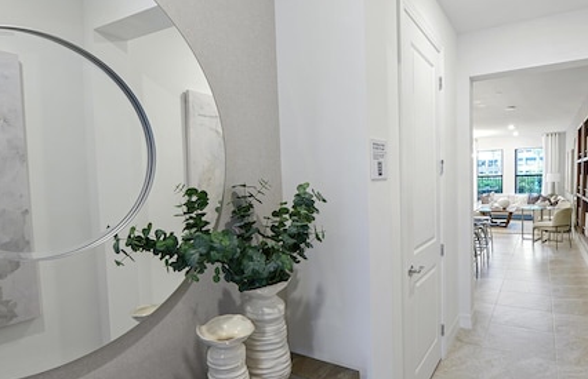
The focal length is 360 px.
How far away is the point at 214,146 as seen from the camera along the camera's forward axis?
127cm

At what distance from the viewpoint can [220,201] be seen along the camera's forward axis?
4.28ft

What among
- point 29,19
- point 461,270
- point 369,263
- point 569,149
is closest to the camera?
point 29,19

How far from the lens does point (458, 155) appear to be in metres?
3.08

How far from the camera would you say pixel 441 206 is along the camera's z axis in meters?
2.59

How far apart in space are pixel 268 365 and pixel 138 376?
14.6 inches

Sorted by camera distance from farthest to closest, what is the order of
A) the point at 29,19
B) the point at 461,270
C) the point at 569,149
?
the point at 569,149, the point at 461,270, the point at 29,19

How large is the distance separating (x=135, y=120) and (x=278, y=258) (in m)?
0.56

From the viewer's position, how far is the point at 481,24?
9.38ft

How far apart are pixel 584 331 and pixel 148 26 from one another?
386 centimetres

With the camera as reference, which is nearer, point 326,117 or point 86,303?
point 86,303

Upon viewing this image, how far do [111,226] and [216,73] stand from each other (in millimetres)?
609

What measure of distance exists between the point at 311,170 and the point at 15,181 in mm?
885

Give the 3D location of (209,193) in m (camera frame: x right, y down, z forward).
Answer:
(-0.27, 0.02, 1.26)

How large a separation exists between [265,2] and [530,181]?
1225 centimetres

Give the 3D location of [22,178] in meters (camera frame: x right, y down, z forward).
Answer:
(-0.59, -0.02, 0.91)

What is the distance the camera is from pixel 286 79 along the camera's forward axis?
153 centimetres

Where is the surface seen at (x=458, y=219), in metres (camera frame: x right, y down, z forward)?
(1.50, 0.27, 3.08)

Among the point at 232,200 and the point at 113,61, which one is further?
the point at 232,200

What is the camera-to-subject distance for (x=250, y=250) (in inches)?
43.9

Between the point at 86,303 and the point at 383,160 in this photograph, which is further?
the point at 383,160

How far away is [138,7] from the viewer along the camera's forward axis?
1.11 meters

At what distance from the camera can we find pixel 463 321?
3.11 meters
